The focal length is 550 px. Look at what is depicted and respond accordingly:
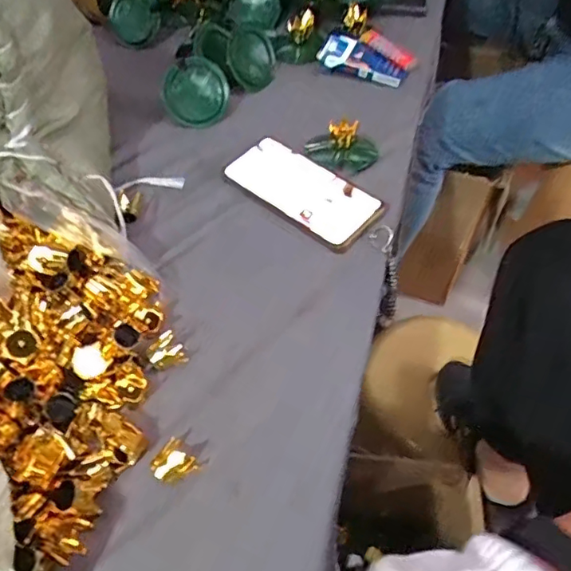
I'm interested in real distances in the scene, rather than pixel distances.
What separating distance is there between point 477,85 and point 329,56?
0.367m

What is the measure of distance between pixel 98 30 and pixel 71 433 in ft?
1.934

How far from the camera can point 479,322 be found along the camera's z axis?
1.332 m

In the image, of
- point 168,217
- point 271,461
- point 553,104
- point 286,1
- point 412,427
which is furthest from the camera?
point 553,104

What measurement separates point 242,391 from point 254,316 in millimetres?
71

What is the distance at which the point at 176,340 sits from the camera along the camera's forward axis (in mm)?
468

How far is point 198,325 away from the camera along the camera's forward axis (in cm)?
48.0

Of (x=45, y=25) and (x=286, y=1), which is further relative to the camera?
(x=286, y=1)

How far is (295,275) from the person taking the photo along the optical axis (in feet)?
1.672

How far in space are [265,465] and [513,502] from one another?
0.465 meters

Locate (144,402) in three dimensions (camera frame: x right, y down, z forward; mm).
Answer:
(-111, 92, 430)

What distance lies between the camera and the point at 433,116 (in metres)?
0.901

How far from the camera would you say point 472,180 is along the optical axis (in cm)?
106.8

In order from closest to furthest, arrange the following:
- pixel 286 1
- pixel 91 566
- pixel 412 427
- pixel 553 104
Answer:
pixel 91 566
pixel 286 1
pixel 412 427
pixel 553 104

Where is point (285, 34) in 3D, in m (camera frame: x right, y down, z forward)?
(0.001, -0.340, 0.743)

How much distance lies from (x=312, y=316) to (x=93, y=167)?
260 mm

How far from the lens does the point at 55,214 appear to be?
47.9cm

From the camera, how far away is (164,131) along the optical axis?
637 mm

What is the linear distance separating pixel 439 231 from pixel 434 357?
16.67 inches

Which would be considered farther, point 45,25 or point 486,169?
point 486,169

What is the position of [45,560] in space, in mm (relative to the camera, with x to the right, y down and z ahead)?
(-153, 175, 349)

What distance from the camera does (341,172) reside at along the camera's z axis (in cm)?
58.8

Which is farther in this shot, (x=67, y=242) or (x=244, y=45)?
(x=244, y=45)
